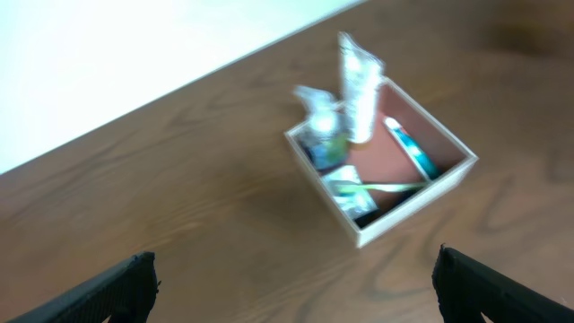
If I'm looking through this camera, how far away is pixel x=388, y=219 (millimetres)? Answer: 398 millimetres
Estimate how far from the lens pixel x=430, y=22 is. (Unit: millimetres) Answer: 658 millimetres
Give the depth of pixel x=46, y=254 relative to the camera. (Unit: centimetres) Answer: 55 centimetres
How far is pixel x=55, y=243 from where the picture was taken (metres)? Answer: 0.55 metres
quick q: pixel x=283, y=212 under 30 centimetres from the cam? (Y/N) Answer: N
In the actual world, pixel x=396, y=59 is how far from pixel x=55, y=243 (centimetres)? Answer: 78 centimetres
